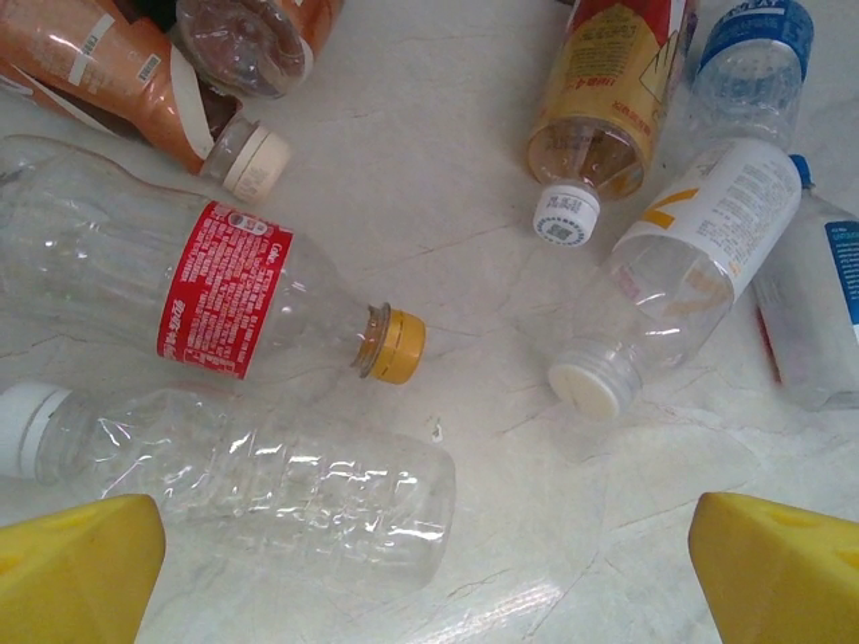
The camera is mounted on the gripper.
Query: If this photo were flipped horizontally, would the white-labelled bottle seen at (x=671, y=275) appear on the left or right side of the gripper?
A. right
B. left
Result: B
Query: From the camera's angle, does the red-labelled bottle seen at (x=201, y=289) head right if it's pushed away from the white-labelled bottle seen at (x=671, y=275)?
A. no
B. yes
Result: A
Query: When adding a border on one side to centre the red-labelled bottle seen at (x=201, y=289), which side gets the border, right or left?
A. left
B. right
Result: A
